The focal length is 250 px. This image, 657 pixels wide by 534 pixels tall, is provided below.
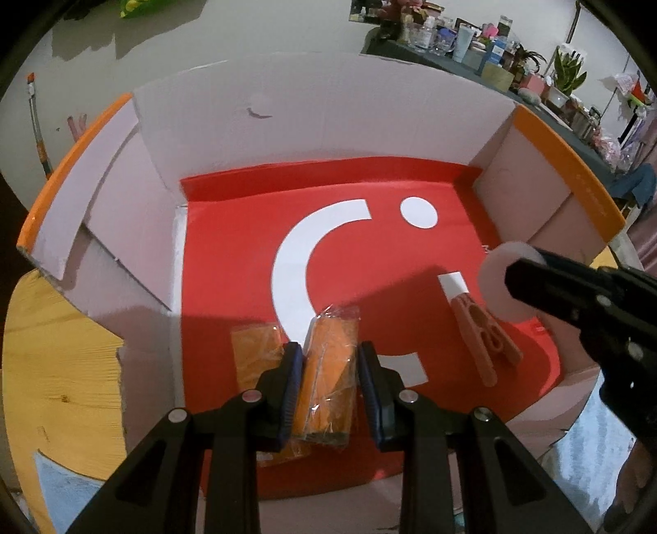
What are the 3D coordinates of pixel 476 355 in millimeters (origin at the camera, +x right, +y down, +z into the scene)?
(87, 41, 127)

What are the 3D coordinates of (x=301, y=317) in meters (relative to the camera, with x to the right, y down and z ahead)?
(-0.015, 0.018, 0.138)

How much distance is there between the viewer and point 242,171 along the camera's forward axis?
0.153 m

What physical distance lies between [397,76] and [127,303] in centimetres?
19.8

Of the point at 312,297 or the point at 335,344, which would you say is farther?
the point at 312,297

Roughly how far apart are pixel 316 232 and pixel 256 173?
6.0 cm

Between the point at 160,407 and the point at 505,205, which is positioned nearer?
the point at 160,407

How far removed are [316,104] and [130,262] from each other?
13.7 centimetres

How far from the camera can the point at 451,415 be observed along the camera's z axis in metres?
0.069

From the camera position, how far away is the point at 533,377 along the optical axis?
125 mm

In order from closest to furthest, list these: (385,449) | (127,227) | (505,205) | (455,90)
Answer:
(385,449), (127,227), (455,90), (505,205)

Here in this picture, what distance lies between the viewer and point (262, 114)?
4.83 inches

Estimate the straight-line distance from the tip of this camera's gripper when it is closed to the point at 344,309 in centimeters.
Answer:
2.5

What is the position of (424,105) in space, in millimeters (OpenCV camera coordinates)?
(65, -123, 131)

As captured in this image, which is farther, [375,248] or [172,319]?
[375,248]

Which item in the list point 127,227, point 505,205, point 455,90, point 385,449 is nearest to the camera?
point 385,449

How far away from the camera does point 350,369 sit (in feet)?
0.361

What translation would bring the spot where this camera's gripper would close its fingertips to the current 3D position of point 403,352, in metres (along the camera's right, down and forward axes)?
(0.042, 0.003, 0.004)

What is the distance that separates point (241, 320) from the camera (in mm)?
136

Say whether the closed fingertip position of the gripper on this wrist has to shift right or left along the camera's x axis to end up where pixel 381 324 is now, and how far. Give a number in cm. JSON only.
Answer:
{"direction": "right", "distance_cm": 3.0}

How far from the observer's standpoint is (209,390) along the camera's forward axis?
0.384ft

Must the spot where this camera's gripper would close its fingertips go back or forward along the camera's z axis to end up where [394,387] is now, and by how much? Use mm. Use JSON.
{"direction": "back", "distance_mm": 47}

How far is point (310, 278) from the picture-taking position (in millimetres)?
151

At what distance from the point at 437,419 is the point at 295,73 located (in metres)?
0.172

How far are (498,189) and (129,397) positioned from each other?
0.294 m

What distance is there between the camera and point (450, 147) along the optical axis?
16.5 centimetres

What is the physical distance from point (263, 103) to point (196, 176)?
6.8cm
